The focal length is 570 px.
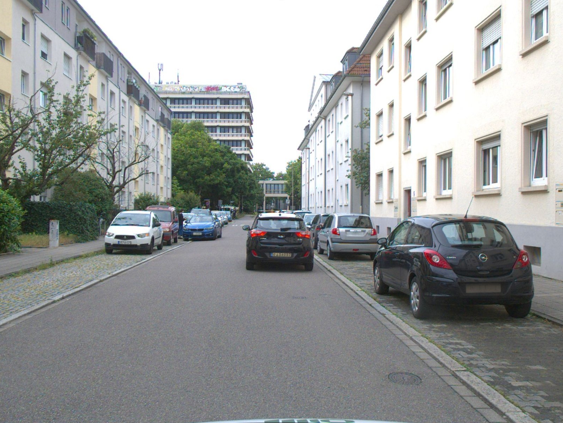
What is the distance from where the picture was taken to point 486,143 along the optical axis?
52.4ft

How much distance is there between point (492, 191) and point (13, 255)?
1447 centimetres

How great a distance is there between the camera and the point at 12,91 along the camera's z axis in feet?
97.5

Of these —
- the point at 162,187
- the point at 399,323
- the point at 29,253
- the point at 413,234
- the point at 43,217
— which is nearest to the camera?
the point at 399,323

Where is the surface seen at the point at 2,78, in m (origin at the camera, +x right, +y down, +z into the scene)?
(-14.05, -6.38, 28.50)

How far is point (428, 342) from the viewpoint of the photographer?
6.84m

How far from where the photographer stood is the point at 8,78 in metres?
29.2

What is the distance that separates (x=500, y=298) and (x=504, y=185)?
7768mm

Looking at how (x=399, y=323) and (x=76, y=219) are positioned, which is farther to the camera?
(x=76, y=219)

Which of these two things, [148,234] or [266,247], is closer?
[266,247]

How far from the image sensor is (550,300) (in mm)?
9426

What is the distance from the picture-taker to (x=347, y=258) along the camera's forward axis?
19614 mm

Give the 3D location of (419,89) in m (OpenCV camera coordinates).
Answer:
(5.59, -4.71, 22.93)

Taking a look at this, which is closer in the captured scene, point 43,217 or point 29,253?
point 29,253

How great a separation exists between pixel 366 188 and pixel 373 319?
95.9 feet

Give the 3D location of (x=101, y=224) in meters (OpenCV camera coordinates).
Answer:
(-9.90, 0.69, 31.29)

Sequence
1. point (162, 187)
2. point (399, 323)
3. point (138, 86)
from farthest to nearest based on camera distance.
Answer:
point (162, 187) > point (138, 86) > point (399, 323)

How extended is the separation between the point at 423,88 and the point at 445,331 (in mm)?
17018

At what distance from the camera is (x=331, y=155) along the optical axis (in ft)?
165

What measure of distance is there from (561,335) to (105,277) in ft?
33.5

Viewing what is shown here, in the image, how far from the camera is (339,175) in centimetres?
4540

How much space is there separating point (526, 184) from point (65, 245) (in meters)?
17.4

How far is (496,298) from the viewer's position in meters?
7.69
